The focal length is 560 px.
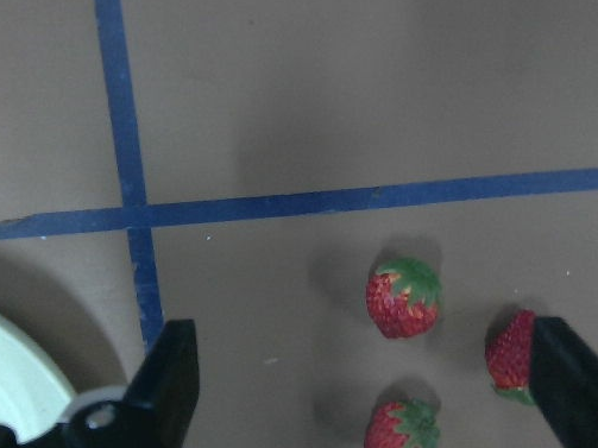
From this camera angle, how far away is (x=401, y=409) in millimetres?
250

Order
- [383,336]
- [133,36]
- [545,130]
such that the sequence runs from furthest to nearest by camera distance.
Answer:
1. [383,336]
2. [545,130]
3. [133,36]

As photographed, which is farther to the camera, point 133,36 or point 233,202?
point 233,202

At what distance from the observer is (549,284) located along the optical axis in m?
0.252

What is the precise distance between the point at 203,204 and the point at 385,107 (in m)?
0.084

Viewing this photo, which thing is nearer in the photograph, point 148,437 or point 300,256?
point 148,437

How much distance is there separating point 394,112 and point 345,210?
46 millimetres

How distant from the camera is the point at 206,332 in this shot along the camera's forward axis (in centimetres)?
24.8

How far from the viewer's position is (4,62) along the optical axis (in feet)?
0.686

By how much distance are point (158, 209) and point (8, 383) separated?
0.311 ft

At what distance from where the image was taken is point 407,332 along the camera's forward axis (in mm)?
226

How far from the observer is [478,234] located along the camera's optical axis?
242mm

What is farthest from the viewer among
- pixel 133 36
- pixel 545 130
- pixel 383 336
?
pixel 383 336

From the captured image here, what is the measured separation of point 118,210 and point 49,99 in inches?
1.96

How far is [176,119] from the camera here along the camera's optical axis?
0.219 m

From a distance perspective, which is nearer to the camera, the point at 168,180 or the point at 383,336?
the point at 168,180

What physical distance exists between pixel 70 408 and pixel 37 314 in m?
0.042

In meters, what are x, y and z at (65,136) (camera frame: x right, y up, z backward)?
(-0.090, 0.034, -0.219)

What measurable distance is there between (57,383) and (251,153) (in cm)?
11.8

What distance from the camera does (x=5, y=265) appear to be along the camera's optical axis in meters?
0.233

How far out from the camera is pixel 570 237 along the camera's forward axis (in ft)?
0.803

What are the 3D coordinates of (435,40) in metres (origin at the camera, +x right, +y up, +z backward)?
(0.054, 0.072, -0.215)

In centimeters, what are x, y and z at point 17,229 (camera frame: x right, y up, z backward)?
(-11.3, -0.2, -22.8)
